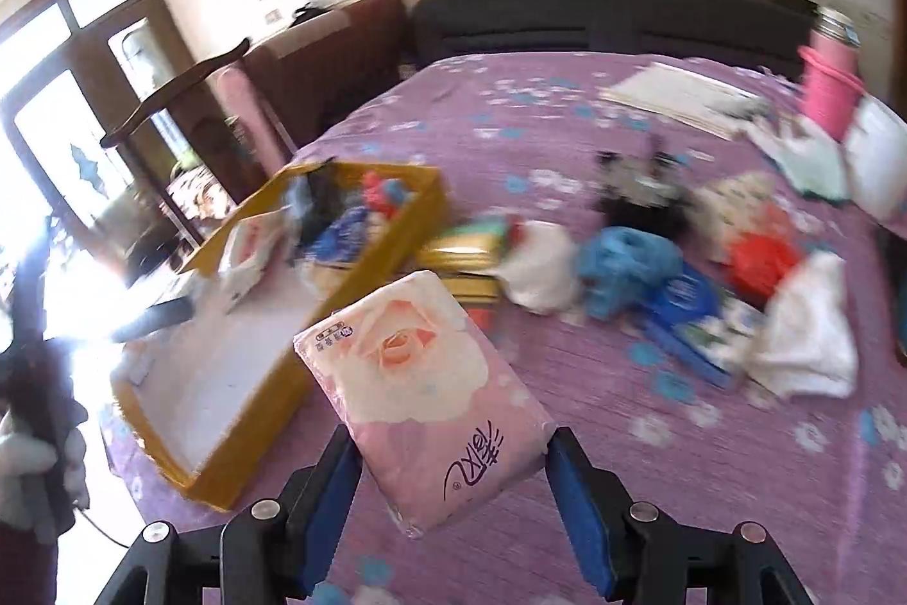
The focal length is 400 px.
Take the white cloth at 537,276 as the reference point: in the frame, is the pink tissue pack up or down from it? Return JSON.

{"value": "down"}

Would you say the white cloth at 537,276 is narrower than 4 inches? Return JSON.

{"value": true}

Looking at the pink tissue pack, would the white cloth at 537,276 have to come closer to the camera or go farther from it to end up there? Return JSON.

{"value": "closer"}

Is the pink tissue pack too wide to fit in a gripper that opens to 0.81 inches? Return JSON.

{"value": true}

